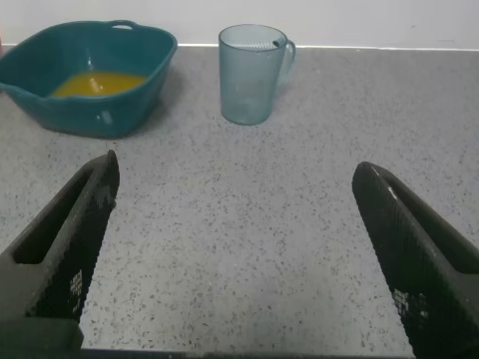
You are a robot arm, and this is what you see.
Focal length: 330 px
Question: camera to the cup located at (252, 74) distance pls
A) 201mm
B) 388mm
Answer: B

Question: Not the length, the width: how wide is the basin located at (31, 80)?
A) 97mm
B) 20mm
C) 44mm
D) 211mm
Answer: D

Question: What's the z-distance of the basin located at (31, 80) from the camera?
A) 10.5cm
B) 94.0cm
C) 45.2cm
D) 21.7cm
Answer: C

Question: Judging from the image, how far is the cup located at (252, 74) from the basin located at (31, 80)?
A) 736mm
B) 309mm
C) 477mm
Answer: B

